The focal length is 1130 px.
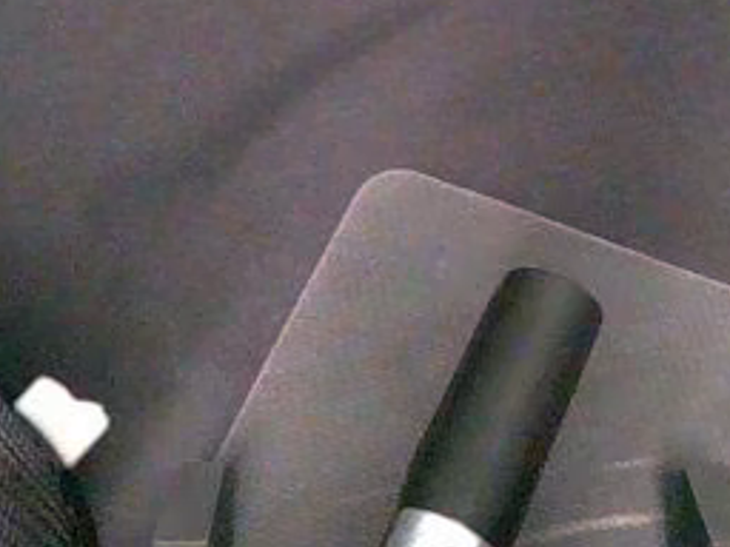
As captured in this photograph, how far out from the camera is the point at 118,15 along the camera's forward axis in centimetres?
24.3

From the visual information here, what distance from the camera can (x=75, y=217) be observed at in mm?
220

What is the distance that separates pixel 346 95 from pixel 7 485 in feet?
0.376

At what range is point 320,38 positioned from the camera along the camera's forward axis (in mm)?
239

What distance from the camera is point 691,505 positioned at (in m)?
0.179

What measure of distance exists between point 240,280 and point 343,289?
19 mm

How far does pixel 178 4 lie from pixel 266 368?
0.090 m

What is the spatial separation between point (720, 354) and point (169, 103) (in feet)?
0.391

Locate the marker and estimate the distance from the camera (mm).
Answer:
(480,431), 181 mm

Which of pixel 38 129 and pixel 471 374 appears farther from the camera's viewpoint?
pixel 38 129

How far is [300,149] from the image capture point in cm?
22.6

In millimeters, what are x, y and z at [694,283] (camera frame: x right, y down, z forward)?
(62, 2, 210)

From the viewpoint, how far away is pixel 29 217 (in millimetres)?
220

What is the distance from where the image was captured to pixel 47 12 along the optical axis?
9.59 inches

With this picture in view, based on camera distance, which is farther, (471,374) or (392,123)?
(392,123)

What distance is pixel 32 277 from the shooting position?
8.42 inches

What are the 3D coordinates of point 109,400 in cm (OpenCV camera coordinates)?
(-4.5, 2.2, 20.3)
